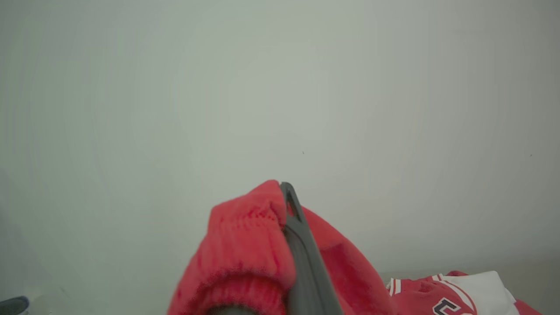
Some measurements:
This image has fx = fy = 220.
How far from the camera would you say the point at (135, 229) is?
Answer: approx. 66 cm
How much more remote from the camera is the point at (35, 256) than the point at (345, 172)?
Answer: approx. 23 cm
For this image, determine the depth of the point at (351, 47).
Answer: approx. 47 cm
